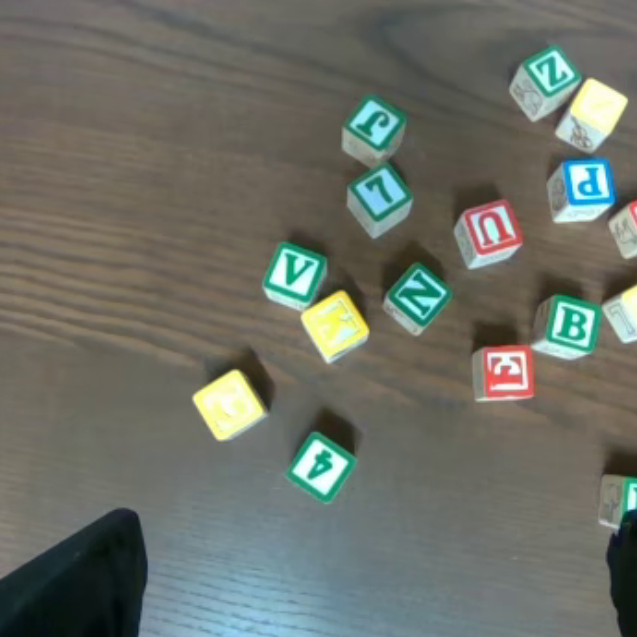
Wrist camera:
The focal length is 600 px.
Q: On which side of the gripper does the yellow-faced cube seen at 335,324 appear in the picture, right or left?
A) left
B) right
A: A
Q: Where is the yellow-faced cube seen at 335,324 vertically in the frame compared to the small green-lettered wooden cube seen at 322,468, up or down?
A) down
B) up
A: B
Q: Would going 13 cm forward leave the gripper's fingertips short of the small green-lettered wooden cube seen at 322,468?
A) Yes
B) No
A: A
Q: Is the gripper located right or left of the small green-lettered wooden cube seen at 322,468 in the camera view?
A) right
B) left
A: A
